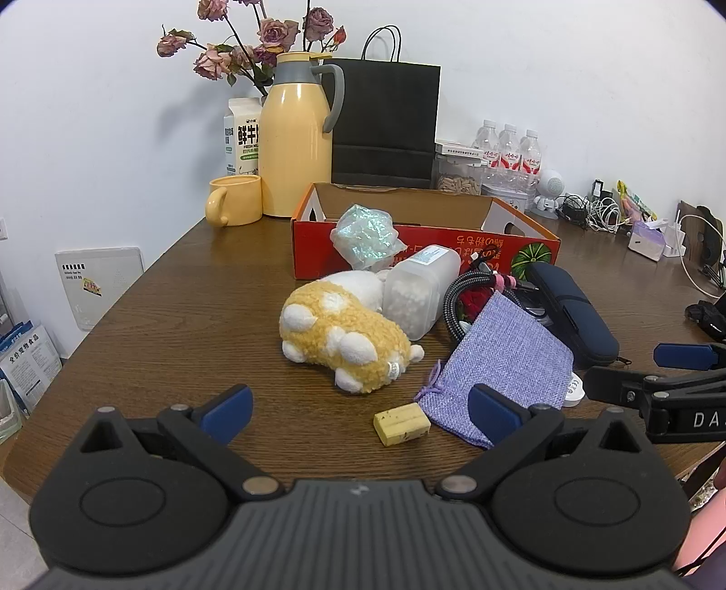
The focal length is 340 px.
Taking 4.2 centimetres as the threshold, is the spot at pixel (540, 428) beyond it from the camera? yes
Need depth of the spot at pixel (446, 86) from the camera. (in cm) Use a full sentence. Along the camera's viewing axis, the spot at pixel (446, 86) is 69.4 centimetres out.
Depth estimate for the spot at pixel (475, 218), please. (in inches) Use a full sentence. The spot at pixel (475, 218) sits 22.7 inches from the camera.
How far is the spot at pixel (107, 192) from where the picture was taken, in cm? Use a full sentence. The spot at pixel (107, 192) sits 76.6 centimetres from the camera.
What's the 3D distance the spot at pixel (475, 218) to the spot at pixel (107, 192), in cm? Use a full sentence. distance from the spot at pixel (475, 218) to the spot at pixel (107, 192) is roughly 100.0 centimetres
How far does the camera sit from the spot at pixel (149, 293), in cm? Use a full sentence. The z-distance from the camera to the spot at pixel (149, 293) is 34.2 centimetres.
